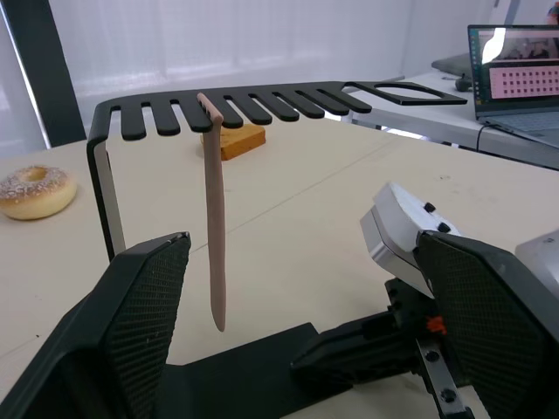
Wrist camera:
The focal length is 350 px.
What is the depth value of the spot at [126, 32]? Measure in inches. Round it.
~27 in
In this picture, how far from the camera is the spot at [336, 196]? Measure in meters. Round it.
~0.41 m
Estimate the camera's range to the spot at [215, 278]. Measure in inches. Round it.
~6 in
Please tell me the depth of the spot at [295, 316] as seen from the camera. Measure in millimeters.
~256 mm
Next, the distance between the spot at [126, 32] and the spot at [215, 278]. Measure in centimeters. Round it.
~72 cm
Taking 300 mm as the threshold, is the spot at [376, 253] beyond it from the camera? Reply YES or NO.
NO
